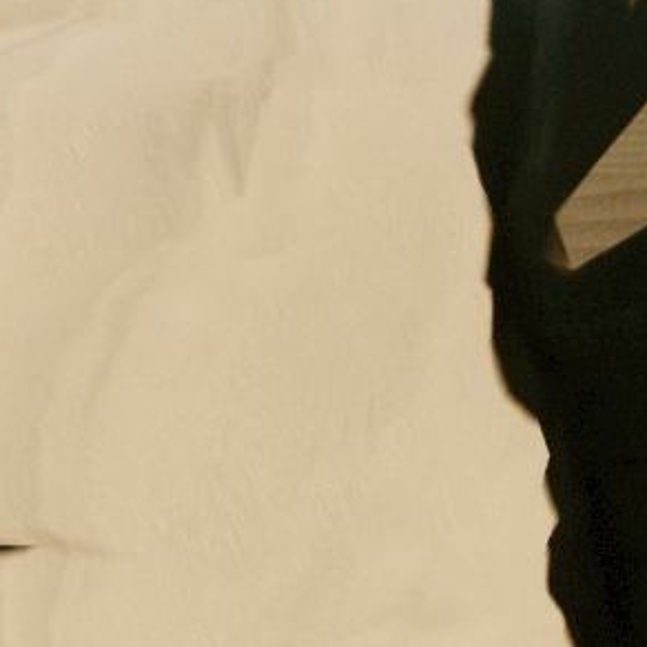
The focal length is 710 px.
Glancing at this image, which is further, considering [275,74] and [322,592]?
[275,74]

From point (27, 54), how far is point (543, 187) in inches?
179

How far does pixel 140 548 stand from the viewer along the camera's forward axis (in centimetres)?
553

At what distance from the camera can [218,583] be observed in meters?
5.48

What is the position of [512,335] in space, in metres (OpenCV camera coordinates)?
(1.82, 0.14, 6.77)

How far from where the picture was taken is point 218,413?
538 centimetres

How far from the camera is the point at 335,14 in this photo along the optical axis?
6740 millimetres

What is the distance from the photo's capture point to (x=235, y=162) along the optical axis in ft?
21.3

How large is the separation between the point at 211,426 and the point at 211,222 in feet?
5.90

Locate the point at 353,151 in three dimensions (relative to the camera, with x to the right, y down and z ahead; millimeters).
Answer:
(282, -1557, 6663)

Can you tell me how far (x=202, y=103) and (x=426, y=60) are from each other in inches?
88.5

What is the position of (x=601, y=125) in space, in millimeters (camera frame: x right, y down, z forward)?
(1918, -1346, 4968)

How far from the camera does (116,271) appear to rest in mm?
5827

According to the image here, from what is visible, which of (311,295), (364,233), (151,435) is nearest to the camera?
(151,435)

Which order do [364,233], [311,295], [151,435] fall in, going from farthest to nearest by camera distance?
[364,233], [311,295], [151,435]

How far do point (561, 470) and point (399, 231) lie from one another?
3.09 meters

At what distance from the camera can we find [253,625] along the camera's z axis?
5.53 metres

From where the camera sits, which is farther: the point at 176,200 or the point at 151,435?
the point at 176,200

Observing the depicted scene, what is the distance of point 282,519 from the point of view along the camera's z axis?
5.57m

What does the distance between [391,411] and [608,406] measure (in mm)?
2822

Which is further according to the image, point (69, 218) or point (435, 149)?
point (435, 149)

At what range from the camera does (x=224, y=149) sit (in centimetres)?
631

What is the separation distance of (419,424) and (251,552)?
69.6 inches
